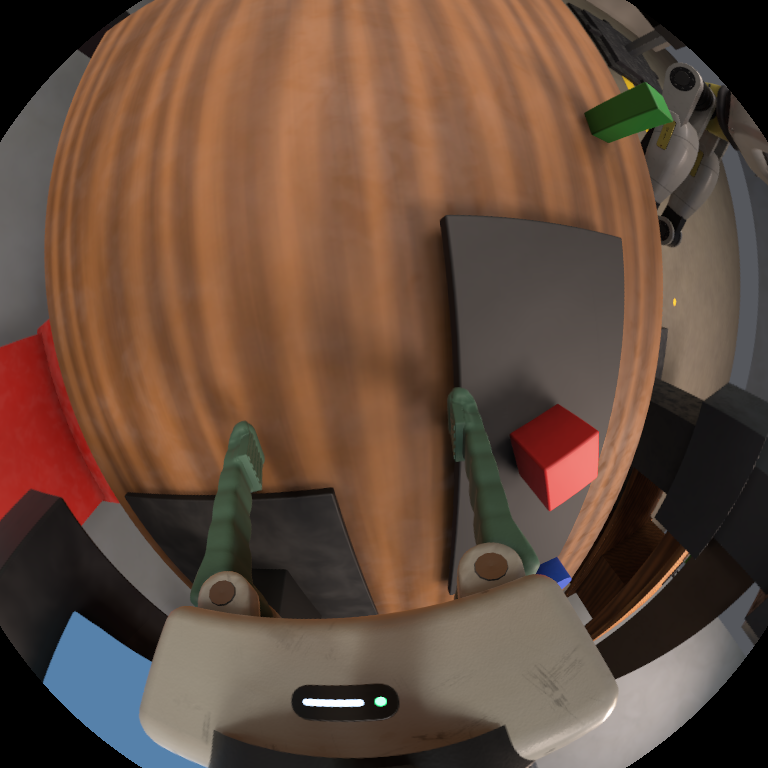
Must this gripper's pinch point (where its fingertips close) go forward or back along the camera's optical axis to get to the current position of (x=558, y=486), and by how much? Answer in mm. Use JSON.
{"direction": "back", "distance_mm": 22}

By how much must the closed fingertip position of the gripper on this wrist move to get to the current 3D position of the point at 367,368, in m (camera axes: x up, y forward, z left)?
(0.038, 0.013, -0.010)

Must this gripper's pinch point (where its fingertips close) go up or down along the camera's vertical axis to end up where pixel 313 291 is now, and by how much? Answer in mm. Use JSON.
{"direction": "up", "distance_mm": 87}

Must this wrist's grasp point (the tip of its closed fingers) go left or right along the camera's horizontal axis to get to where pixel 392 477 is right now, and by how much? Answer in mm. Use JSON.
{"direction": "right", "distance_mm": 28}

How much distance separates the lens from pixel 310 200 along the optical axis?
0.473ft

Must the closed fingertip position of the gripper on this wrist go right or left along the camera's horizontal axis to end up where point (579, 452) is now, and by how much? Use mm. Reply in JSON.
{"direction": "right", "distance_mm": 149}

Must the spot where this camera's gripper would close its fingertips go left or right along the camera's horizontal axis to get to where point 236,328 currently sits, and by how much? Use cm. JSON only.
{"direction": "left", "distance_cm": 8.0}

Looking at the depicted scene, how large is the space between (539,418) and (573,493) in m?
0.065

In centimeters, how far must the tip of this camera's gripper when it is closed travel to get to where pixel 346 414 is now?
2.4

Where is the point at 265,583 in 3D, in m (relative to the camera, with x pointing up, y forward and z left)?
(-0.214, 0.219, 0.127)

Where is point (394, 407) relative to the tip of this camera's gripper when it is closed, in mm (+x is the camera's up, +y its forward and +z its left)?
(11, 24, -28)

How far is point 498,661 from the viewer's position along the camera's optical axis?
27mm

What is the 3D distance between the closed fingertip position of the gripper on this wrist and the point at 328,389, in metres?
0.033

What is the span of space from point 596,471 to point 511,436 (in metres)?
0.076

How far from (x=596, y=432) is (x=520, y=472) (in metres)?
0.076

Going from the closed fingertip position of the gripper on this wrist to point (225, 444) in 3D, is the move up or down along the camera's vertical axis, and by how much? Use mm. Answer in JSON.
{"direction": "down", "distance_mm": 21}

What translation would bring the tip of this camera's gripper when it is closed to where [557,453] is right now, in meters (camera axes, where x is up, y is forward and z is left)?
(-0.017, -0.025, -0.133)

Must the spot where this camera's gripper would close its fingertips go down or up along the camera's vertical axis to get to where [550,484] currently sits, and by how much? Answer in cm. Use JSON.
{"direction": "down", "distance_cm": 3.8}

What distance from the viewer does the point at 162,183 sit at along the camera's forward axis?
11.8 cm

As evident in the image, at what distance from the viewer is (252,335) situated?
16.9 centimetres
